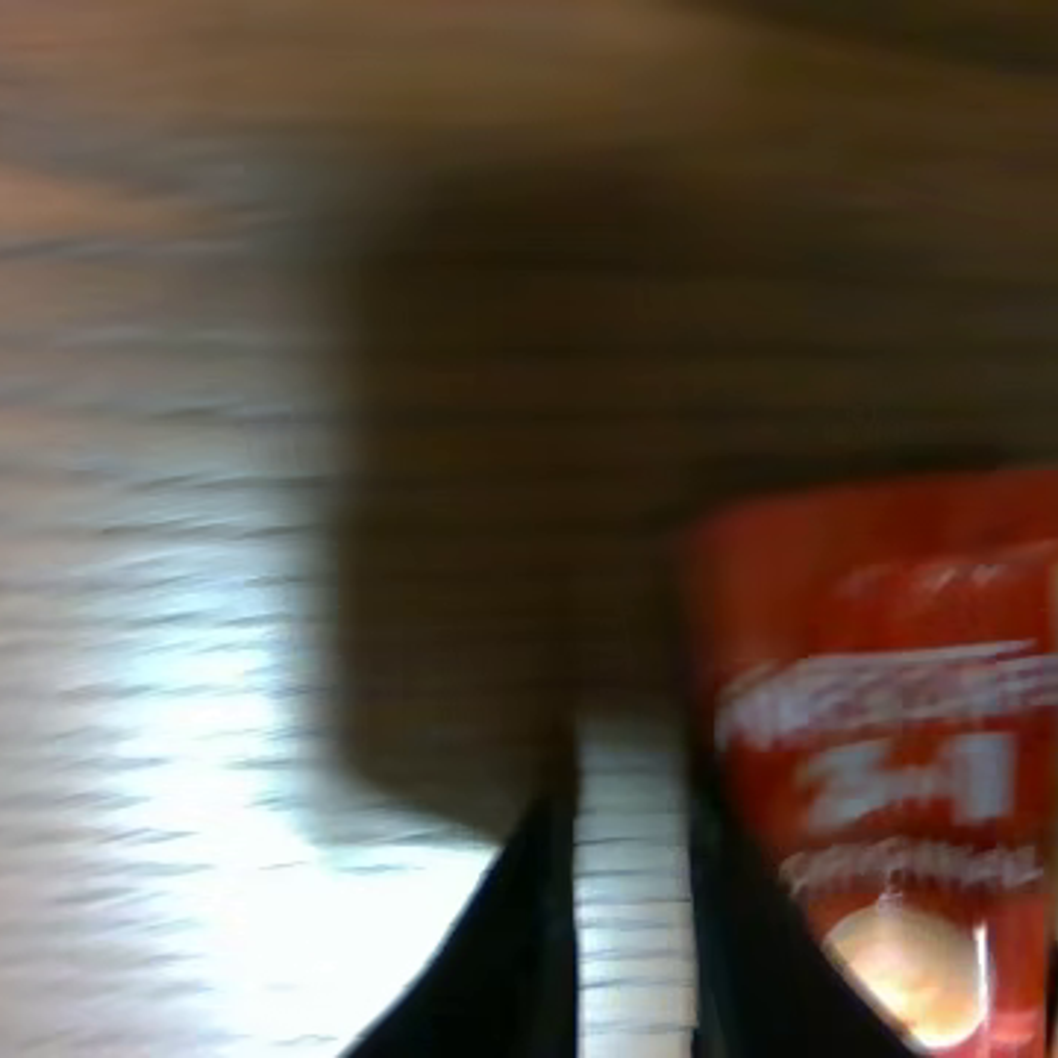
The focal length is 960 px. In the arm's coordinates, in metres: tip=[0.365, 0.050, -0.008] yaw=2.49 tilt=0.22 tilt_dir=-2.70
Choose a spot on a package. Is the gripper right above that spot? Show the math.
Package: pixel (886, 674)
Where the gripper would land: (605, 853)
Error right in the image: about 0.025 m
Error up in the image: about 0.023 m
Image right, in the arm's axes = (cos(yaw), sin(yaw)) = (cos(2.49), sin(2.49)) = (-0.795, 0.606)
Image up, in the arm's axes = (-sin(yaw), cos(yaw)) = (-0.606, -0.795)
Move = error right * image right + error up * image up = 0.025 * (-0.795, 0.606) + 0.023 * (-0.606, -0.795) = (-0.034, -0.003) m
Target = tip + move = (0.365, 0.050) + (-0.034, -0.003) = (0.331, 0.047) m
Length of the move = sqrt((-0.034)^2 + (-0.003)^2) = 0.034 m
Lined up (within 0.02 m)? 0.034 >= 0.02, so no
